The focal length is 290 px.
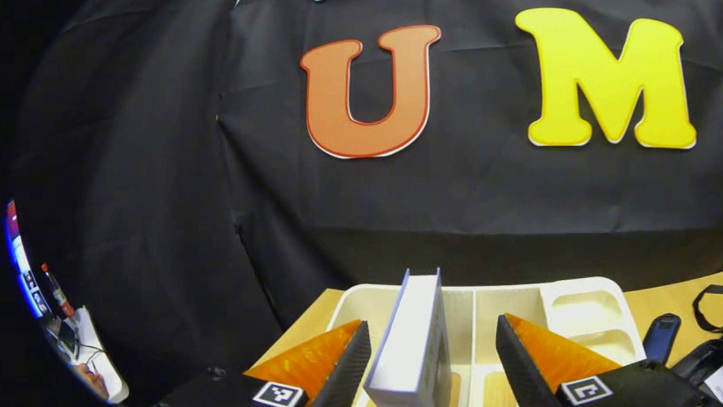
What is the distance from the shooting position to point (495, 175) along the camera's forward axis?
1.395 ft

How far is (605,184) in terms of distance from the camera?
13.21 inches

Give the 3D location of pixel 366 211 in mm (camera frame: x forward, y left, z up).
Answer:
(539, -10, -17)

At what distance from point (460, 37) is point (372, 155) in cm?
30.0

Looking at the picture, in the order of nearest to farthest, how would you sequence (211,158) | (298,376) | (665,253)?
(298,376), (665,253), (211,158)

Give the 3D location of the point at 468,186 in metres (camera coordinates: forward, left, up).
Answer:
(0.449, -0.180, 0.033)

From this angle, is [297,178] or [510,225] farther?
[297,178]

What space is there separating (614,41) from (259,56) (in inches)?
29.97

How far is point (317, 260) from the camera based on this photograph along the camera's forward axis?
26.02 inches

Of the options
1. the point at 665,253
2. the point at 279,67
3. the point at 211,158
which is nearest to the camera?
the point at 665,253

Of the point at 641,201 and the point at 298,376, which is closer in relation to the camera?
the point at 298,376

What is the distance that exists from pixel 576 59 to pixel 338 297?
2.325 ft

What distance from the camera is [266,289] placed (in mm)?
762

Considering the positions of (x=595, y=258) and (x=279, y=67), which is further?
(x=279, y=67)

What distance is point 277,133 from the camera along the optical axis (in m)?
0.59

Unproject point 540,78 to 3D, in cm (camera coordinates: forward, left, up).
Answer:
(35.2, -28.3, 24.5)

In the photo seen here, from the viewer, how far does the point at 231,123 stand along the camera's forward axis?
632mm

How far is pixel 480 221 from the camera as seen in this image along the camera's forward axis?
447 mm

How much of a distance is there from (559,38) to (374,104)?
0.37 metres

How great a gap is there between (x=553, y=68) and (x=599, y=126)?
13.9 centimetres

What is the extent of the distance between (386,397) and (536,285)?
9.19 inches

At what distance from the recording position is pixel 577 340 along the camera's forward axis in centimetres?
18.1

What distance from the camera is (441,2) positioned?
39.1 centimetres
